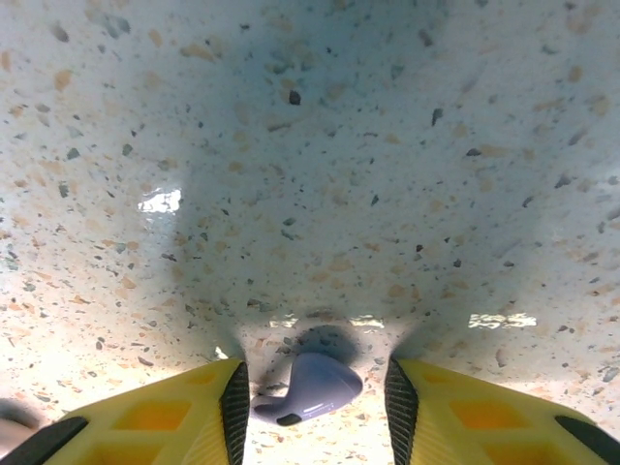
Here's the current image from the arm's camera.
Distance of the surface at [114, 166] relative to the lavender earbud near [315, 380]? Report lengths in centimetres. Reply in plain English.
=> The distance of the lavender earbud near [315, 380] from the surface at [114, 166] is about 6 cm.
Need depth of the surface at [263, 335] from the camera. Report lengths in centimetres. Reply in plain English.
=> From where the picture was taken, the surface at [263, 335] is about 9 cm away.
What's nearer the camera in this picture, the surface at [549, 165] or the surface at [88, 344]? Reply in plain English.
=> Between the surface at [549, 165] and the surface at [88, 344], the one closer to the camera is the surface at [549, 165].
